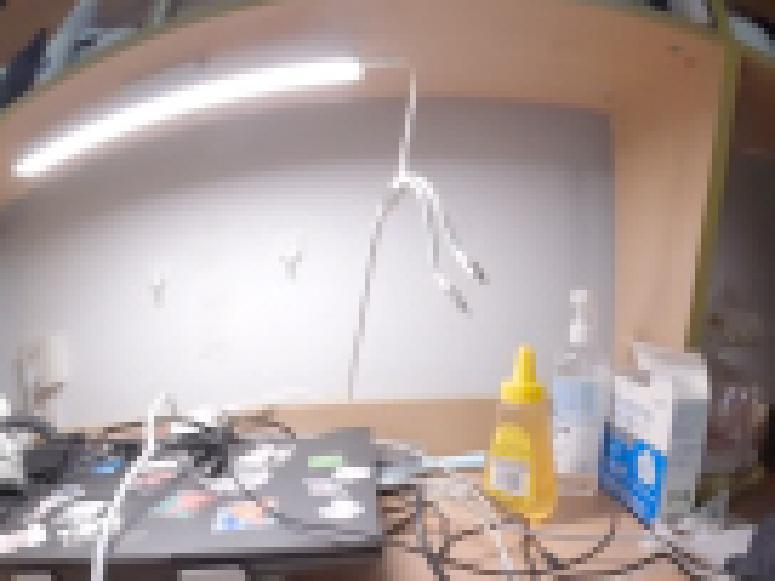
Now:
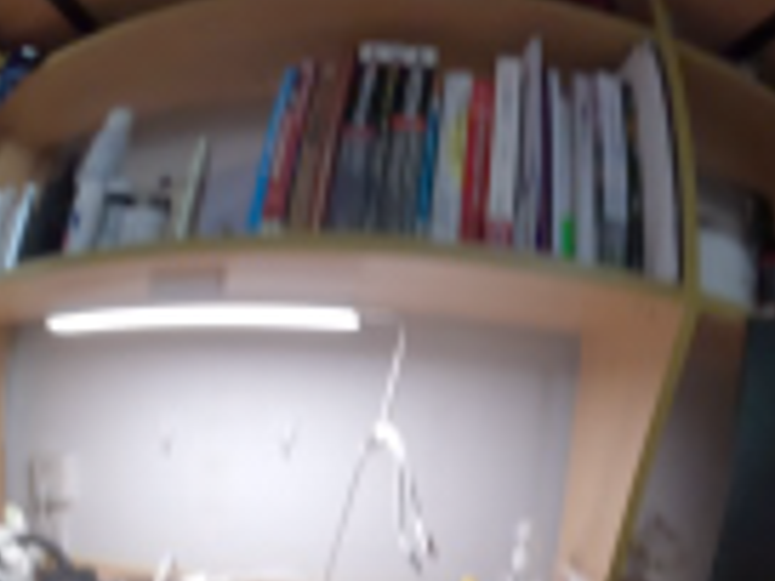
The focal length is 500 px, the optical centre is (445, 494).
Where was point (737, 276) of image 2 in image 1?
[768, 47]
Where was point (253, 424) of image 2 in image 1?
[253, 249]
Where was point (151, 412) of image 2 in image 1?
[139, 263]
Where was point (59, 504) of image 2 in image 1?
[50, 388]
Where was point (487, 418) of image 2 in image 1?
[515, 213]
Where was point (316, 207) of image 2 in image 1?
out of view
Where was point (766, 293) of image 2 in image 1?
out of view
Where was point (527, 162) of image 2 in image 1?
out of view
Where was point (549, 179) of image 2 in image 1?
out of view
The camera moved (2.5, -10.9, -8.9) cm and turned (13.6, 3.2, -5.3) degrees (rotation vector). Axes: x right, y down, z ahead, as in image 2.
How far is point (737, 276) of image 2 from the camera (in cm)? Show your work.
In image 1: (768, 47)
Lens distortion: too large to triangulate
Depth by eye ≈ 45.3 cm
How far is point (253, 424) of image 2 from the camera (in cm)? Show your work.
In image 1: (253, 249)
Lens distortion: too large to triangulate
Depth by eye ≈ 73.7 cm
